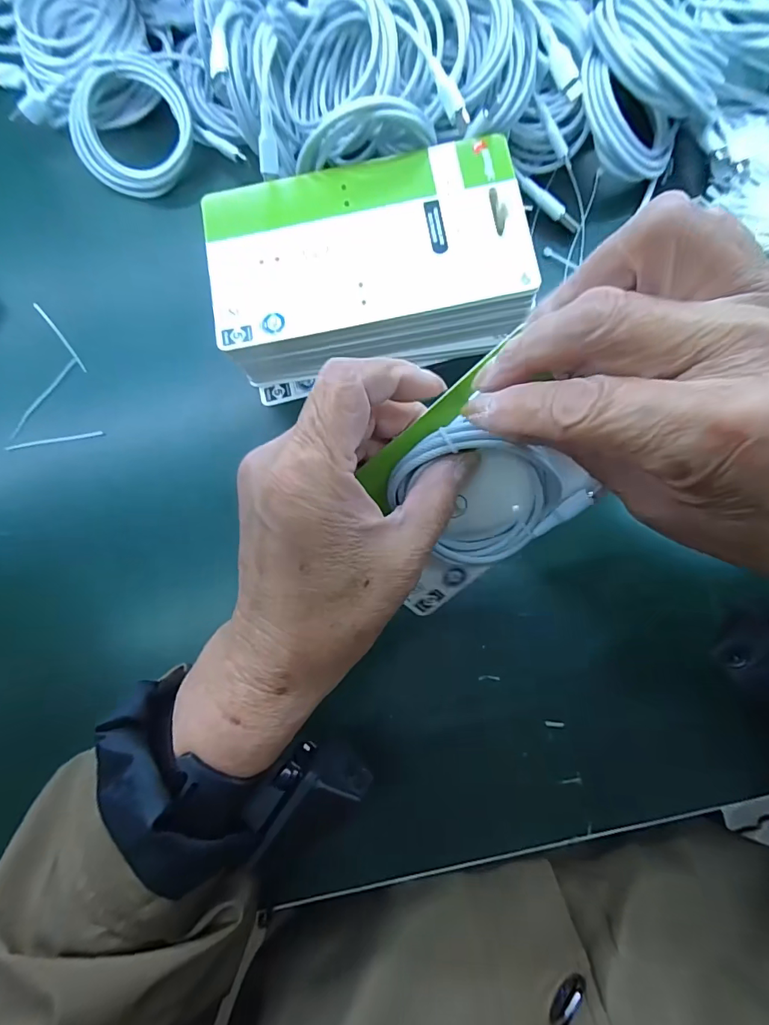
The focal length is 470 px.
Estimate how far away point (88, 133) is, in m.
0.315
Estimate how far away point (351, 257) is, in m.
0.263
